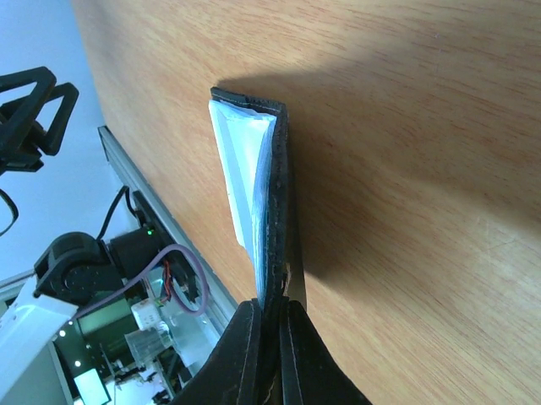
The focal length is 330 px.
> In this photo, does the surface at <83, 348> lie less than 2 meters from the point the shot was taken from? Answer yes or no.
no
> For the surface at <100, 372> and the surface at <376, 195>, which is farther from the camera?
the surface at <100, 372>
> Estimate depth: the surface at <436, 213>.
0.105 meters
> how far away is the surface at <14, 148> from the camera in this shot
0.295 meters
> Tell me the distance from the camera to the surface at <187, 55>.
0.213 meters
